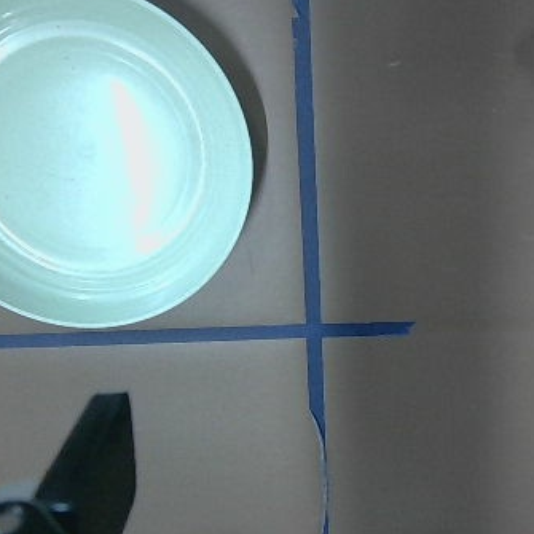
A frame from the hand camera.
the plate at 74,158 side relative to gripper (left/right): Left.
hand-cam up/down offset from the gripper's centerline to the plate at 74,158: 21 mm up.
TCP to the plate at 74,158 along tool axis: 278 mm.
